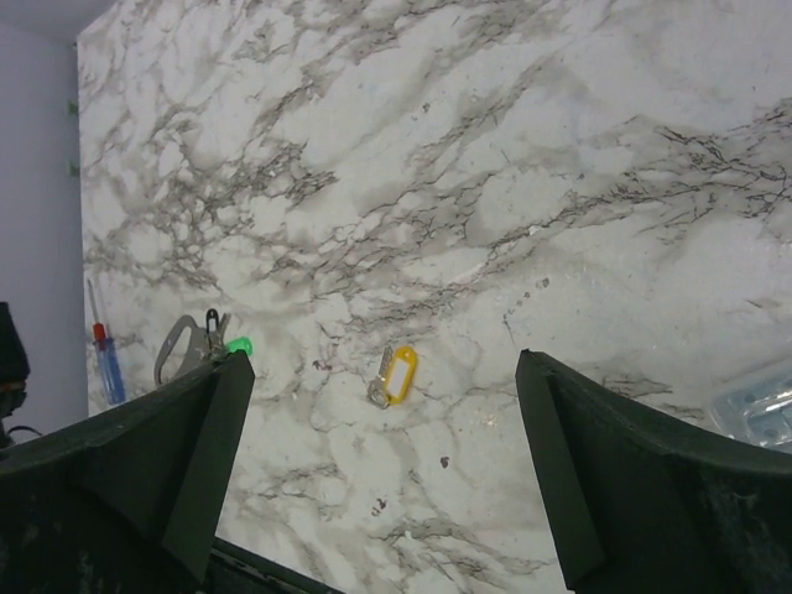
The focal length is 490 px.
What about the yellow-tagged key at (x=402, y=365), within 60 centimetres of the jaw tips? Yes.
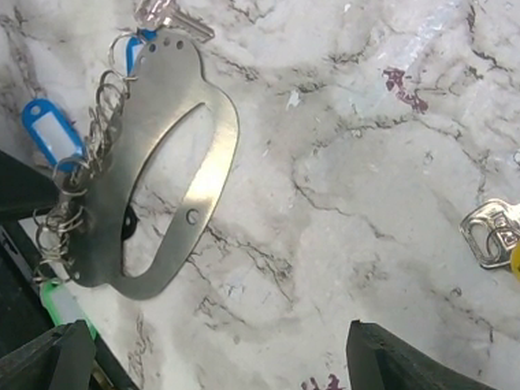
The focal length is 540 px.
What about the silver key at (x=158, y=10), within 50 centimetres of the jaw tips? Yes.
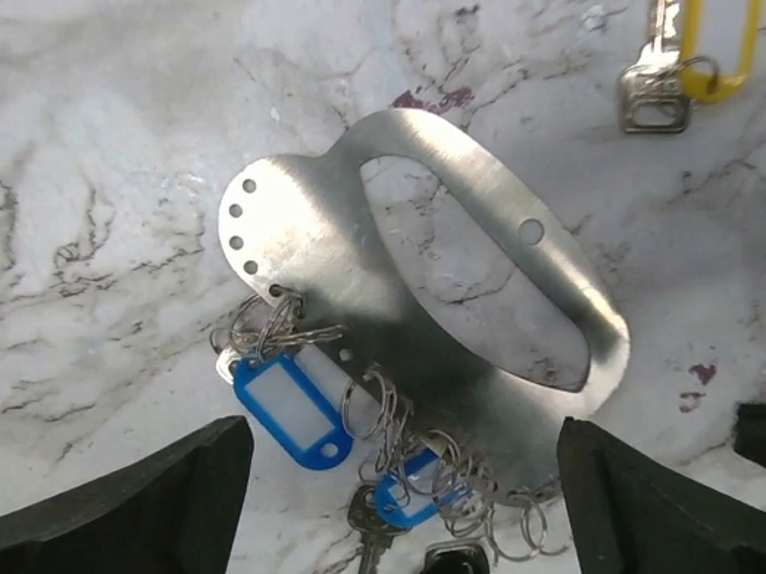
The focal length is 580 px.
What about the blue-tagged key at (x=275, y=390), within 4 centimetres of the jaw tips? No.
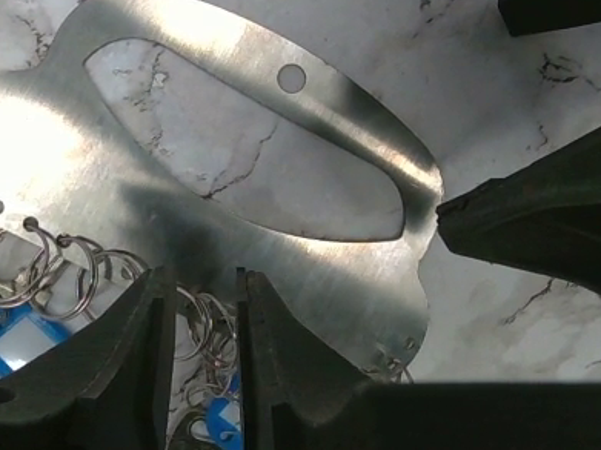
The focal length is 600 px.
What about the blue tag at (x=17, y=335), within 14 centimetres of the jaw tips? Yes.
